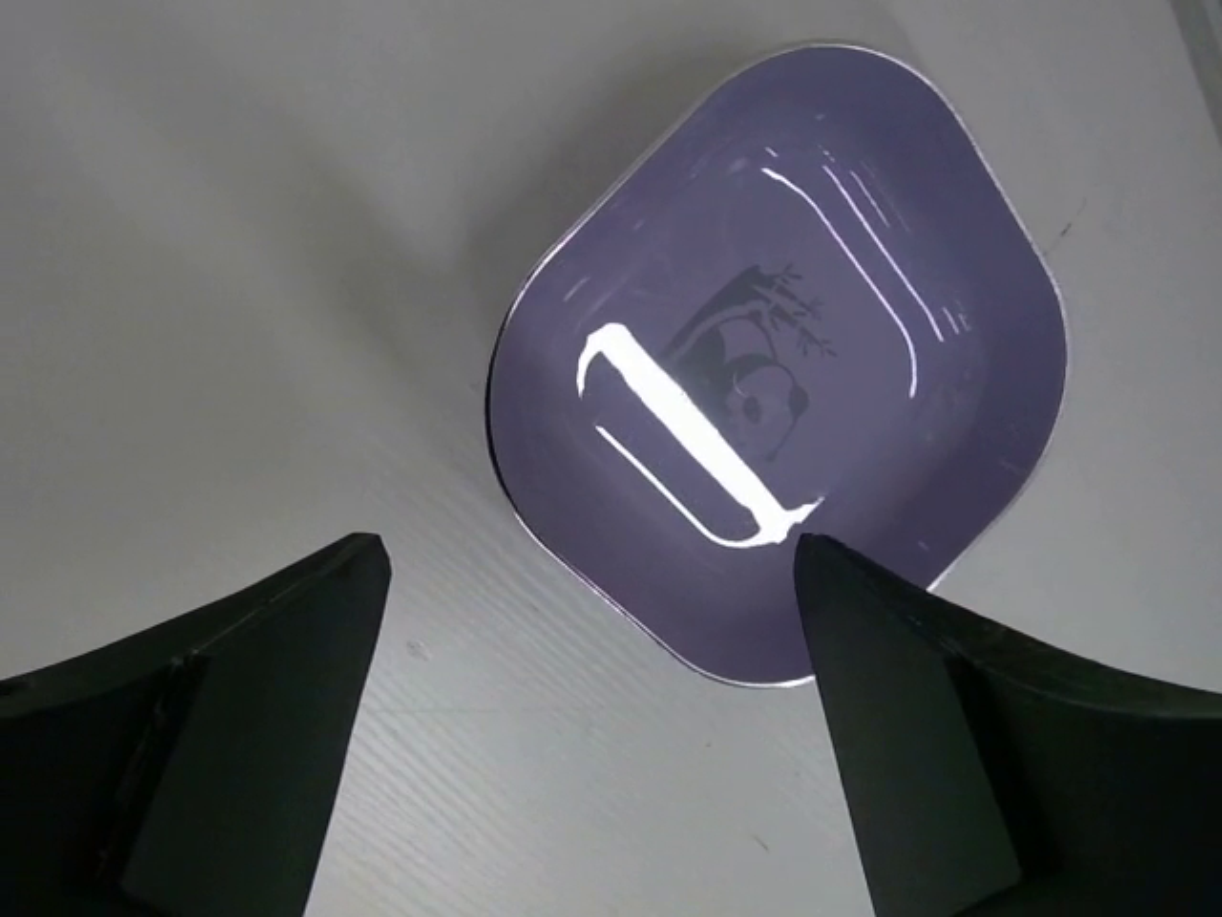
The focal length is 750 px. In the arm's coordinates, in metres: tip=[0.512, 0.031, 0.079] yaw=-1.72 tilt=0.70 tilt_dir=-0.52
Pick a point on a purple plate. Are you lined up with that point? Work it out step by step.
Purple plate: pixel (795, 333)
Spot straight below the gripper: (540, 489)
Error right in the image ≈ 0.076 m
Error up in the image ≈ 0.037 m
Image right, in the arm's axes = (cos(yaw), sin(yaw)) = (cos(-1.72), sin(-1.72)) = (-0.149, -0.989)
Image up, in the arm's axes = (-sin(yaw), cos(yaw)) = (0.989, -0.149)
Move = error right × image right + error up × image up = 0.076 × (-0.149, -0.989) + 0.037 × (0.989, -0.149) = (0.025, -0.081) m
Target = tip + move = (0.512, 0.031) + (0.025, -0.081) = (0.537, -0.050) m
Distance to move = √(0.025² + (-0.081)²) = 0.085 m
Lined up (within 0.02 m)? 0.085 ≥ 0.02, so no
